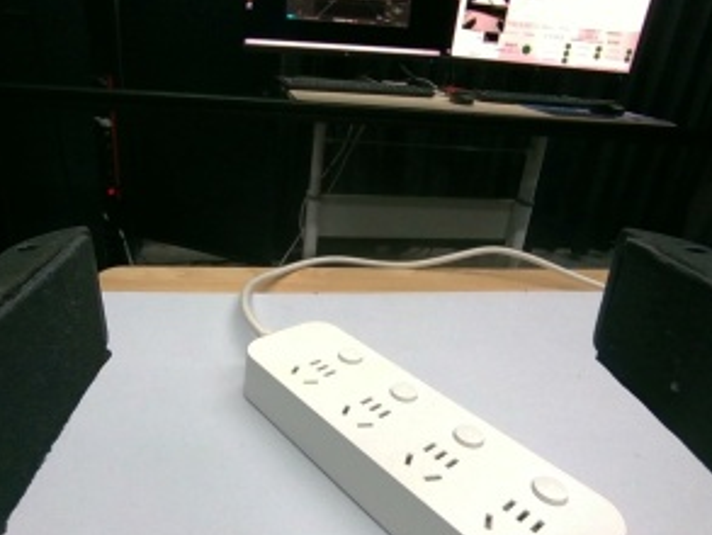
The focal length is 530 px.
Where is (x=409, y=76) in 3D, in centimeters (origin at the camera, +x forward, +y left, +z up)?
(183.2, -17.8, 65.6)

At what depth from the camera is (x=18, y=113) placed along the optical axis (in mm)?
1175

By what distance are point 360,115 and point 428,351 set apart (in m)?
0.843

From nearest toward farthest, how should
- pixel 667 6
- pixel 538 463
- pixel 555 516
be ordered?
pixel 555 516, pixel 538 463, pixel 667 6

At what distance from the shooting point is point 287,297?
44.3 cm

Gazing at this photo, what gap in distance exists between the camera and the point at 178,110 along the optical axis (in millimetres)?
1048

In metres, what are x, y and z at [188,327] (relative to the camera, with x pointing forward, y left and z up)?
(0.381, 0.125, -0.044)

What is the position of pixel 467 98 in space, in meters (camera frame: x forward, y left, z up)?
(1.470, -0.300, 0.462)

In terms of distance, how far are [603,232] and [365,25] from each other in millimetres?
1726

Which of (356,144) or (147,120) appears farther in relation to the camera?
(356,144)

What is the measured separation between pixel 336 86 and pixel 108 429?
4.465 ft

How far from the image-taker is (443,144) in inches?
87.25

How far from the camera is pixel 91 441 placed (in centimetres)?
26.3

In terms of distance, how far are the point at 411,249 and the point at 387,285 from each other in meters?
1.773

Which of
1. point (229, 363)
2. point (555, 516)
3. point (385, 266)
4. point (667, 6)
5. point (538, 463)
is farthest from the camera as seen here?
point (667, 6)

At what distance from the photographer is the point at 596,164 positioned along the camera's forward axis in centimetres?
254.9

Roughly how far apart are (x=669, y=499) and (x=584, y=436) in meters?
0.051

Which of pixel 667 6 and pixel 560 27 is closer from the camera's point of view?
pixel 560 27

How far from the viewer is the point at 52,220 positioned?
131.6 cm

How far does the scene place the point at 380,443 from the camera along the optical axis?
24.7 centimetres

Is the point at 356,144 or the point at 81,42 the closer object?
the point at 81,42

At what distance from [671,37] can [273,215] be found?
77.11 inches

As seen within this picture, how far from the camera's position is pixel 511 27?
1696 mm
